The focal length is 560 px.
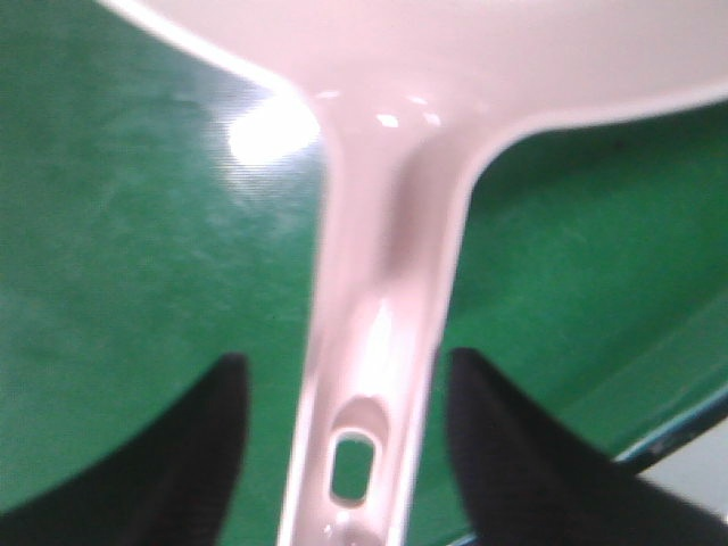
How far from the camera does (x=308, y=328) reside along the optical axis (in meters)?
0.228

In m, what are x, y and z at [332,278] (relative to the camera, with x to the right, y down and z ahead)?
(-0.006, 0.010, 0.196)

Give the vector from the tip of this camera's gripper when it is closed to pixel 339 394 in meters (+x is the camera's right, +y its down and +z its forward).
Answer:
(-0.003, 0.011, 0.036)

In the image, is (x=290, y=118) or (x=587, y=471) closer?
(x=587, y=471)

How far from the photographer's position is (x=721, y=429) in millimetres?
203

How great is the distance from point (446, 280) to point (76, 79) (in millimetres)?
144

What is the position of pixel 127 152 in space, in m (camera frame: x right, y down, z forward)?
(-0.079, -0.034, 0.200)

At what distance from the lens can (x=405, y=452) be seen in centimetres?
19.1

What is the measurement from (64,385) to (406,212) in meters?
0.200

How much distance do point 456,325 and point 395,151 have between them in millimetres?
81

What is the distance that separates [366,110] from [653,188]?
9.4 cm

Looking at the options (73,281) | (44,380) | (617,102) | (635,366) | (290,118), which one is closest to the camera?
(617,102)

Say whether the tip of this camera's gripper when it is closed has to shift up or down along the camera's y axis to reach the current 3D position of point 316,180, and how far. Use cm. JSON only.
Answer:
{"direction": "up", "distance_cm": 5.4}

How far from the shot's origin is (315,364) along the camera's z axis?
236mm

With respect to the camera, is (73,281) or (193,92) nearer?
(193,92)

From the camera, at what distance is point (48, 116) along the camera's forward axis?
197mm

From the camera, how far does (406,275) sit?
0.572ft

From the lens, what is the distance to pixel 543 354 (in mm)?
217

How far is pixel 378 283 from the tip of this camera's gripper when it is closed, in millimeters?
53

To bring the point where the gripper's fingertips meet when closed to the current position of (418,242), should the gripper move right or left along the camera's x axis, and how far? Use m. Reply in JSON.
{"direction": "right", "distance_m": 0.021}

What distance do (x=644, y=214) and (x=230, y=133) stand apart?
13.8 cm

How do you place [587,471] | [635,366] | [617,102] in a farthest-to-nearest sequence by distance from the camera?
1. [635,366]
2. [617,102]
3. [587,471]

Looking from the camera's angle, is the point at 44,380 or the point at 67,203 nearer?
the point at 67,203

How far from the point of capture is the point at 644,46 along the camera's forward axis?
5.69 inches

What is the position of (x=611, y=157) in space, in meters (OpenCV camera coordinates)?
(0.082, -0.028, 0.177)

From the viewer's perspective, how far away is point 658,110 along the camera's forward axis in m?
0.156

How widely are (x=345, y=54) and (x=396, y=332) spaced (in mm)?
81
